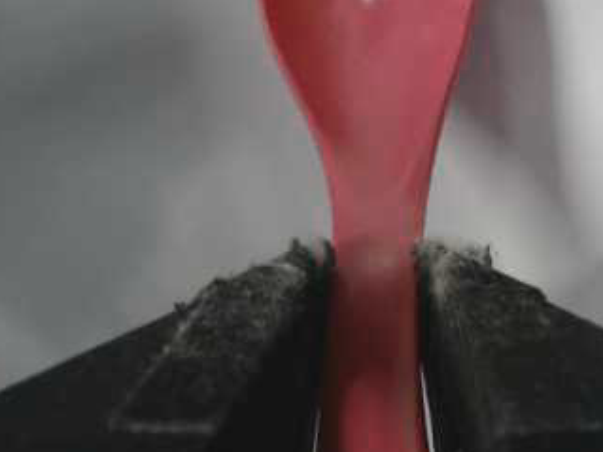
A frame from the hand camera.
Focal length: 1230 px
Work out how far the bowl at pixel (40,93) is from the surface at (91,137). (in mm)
Just about 12 millimetres.
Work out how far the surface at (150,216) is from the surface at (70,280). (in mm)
Just about 19 millimetres.
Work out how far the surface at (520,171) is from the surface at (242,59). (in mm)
Just about 55 millimetres.
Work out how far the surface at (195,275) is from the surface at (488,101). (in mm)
Just about 64 millimetres.
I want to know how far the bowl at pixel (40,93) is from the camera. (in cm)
Approximately 22.8 centimetres.
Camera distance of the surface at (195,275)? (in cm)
Close to 23.3 centimetres.
